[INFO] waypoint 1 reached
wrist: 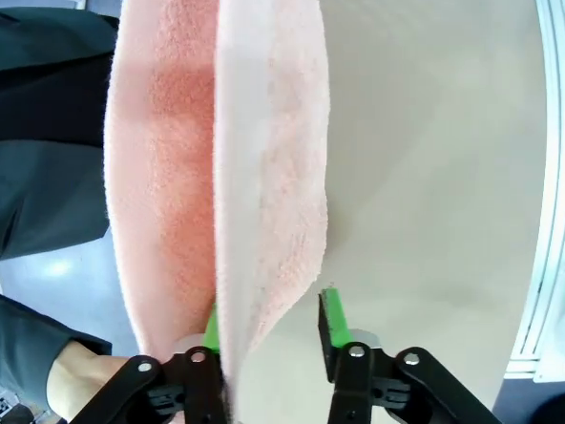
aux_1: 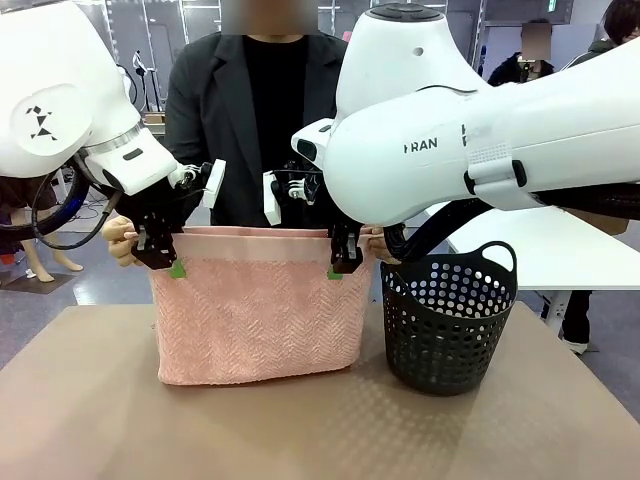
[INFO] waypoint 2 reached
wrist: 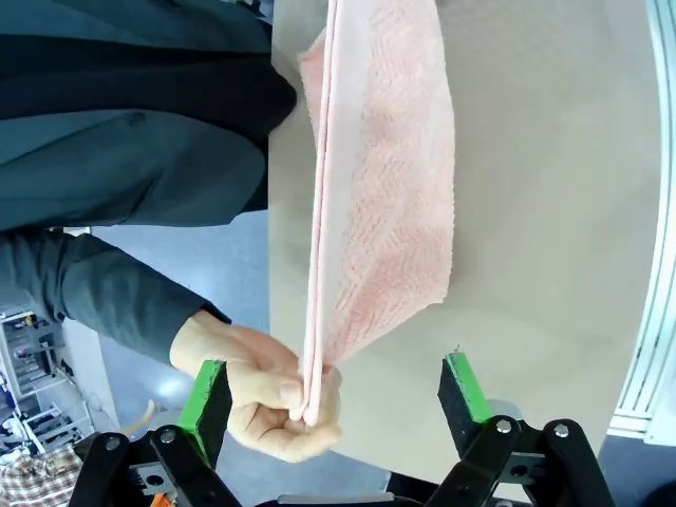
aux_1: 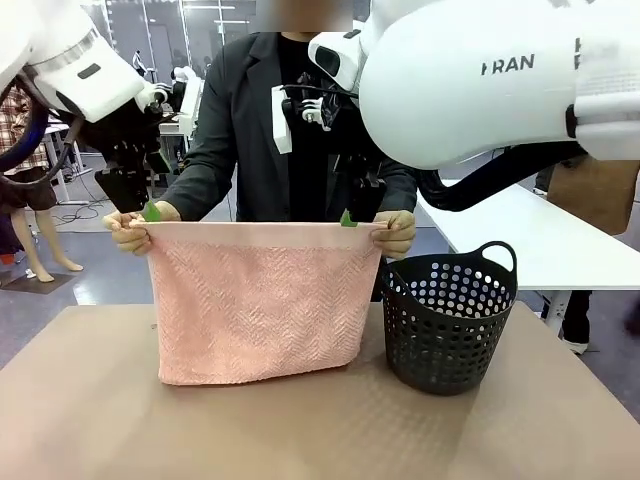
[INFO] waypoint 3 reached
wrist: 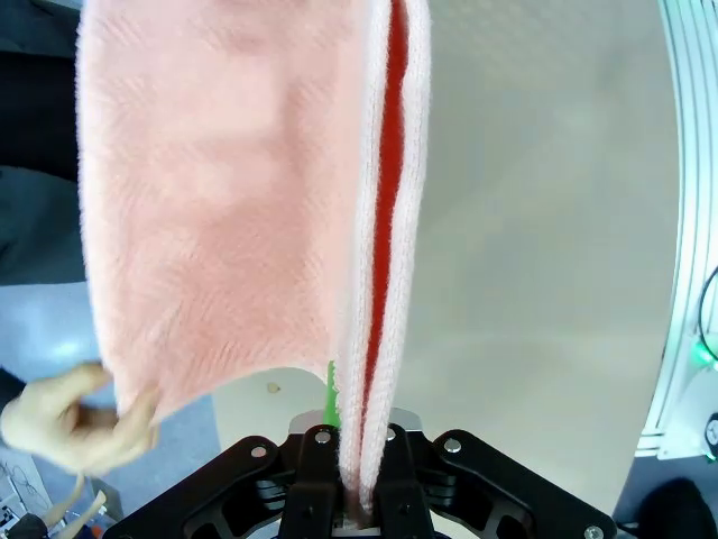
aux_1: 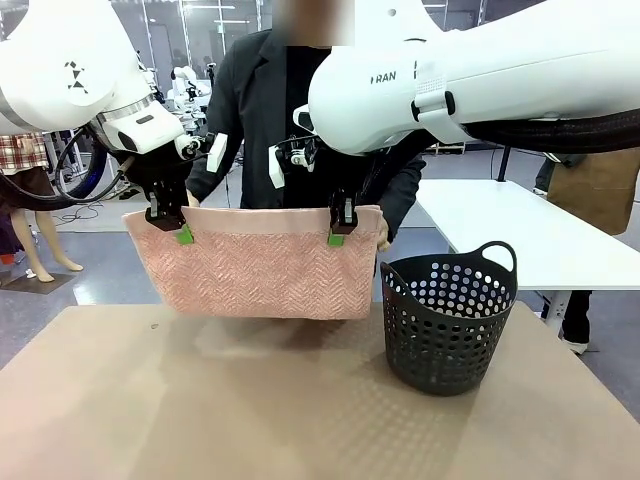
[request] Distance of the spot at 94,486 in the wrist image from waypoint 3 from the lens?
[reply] Estimated at 212.6 cm.
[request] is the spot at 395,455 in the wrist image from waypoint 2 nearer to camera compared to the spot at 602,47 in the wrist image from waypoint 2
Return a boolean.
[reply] false
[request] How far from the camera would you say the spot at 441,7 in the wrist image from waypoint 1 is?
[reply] I'd say 33.3 cm.
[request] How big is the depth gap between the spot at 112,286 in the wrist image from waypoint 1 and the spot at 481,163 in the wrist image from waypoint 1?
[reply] By about 145.4 cm.
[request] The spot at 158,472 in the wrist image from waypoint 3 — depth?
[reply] I'd say 188.0 cm.
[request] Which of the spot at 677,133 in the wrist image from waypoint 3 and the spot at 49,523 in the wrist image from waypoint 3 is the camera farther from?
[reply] The spot at 49,523 in the wrist image from waypoint 3 is more distant.
